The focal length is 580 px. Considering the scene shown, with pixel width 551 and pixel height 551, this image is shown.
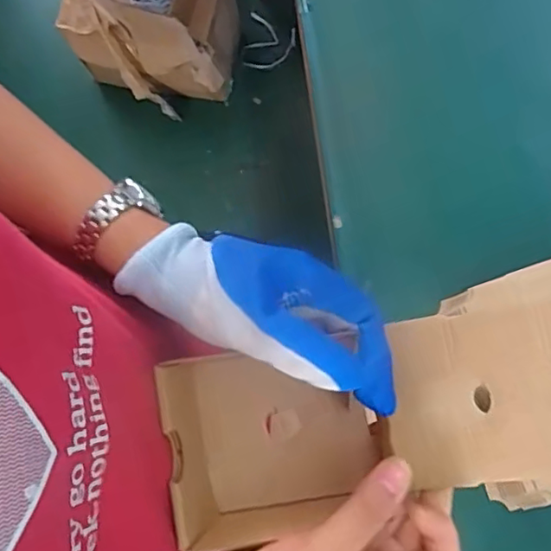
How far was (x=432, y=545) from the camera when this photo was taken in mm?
302

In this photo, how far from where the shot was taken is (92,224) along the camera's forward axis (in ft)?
1.056

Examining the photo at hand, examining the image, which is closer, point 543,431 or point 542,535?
point 543,431

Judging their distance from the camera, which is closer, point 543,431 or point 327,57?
point 543,431

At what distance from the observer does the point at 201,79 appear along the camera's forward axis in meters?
1.246

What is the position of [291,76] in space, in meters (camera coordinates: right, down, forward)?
(0.041, -0.473, 1.347)

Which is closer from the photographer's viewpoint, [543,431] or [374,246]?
[543,431]

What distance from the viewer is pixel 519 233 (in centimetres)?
53.8

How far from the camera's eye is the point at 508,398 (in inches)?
12.14

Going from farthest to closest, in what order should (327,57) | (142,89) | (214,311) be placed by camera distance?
(142,89) > (327,57) > (214,311)

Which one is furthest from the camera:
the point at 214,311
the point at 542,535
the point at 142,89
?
the point at 142,89

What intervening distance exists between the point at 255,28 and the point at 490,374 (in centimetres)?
132.6

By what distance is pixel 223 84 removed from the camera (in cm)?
131.1

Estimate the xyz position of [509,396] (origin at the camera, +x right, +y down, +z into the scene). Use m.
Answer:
(0.126, 0.064, 0.308)

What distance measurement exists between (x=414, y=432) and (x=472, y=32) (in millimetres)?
444

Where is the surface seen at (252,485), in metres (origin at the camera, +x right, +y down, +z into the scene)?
(-0.013, 0.124, 0.348)

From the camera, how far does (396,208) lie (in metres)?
0.556

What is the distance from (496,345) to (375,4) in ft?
1.380

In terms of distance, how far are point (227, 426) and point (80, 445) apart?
0.420 feet

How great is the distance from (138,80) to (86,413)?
1151 millimetres

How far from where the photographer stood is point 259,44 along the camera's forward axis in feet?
4.705

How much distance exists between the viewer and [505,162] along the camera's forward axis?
0.547 metres

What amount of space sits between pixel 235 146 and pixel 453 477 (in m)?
1.248
